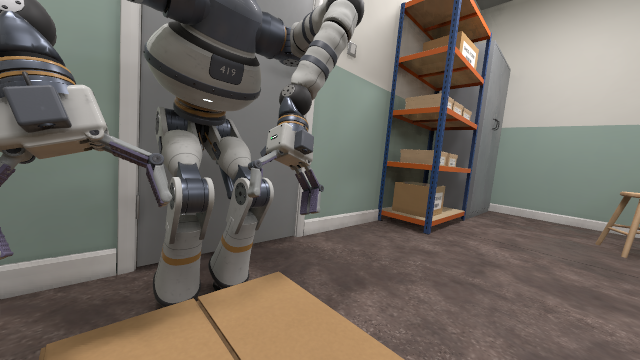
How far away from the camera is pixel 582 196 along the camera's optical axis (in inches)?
103.29

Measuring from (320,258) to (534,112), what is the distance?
3.324 metres

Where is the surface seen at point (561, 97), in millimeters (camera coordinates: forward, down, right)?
(2740, -939, 2750)

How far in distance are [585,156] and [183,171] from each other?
379.8 cm

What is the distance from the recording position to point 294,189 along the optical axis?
144.5 cm

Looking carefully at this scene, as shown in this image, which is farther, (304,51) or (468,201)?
(468,201)

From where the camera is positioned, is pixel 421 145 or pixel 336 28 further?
pixel 421 145

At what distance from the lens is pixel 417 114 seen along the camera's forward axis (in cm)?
204.8

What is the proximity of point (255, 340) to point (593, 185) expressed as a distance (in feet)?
12.310

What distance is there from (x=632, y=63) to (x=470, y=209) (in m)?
2.113

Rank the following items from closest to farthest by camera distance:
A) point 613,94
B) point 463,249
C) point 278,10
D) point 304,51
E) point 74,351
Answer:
point 74,351 < point 304,51 < point 278,10 < point 463,249 < point 613,94

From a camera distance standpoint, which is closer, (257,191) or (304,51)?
(257,191)

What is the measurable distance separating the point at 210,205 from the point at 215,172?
1.797 feet

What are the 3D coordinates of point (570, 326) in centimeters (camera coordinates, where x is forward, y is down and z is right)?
(82.8, 50.4, 86.2)

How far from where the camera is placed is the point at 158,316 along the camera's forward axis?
1.150 ft

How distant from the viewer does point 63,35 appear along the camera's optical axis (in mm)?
739

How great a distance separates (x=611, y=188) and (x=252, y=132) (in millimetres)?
3588

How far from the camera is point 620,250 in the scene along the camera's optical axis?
184.4 cm

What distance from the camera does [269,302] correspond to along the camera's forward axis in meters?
0.407

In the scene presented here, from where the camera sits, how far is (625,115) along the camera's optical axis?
2.414 m

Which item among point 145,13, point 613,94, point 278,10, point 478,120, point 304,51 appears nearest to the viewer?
point 304,51

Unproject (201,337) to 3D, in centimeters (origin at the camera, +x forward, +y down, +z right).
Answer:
(31.9, 20.9, -15.7)

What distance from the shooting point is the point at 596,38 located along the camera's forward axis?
255.2 cm
